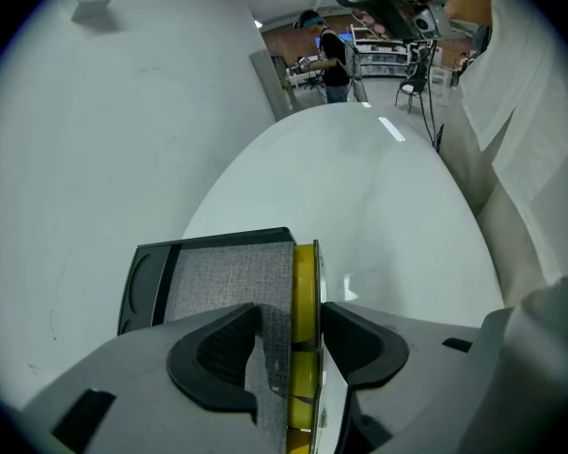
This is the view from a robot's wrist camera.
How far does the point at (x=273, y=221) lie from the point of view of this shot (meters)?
0.223 m
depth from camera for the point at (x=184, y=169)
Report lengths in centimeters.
31.0 cm
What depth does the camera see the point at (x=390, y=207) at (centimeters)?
16.8 cm
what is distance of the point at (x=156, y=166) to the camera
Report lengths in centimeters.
24.1 cm
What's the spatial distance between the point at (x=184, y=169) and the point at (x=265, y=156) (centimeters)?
20.5 cm
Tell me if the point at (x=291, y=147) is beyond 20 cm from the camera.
yes
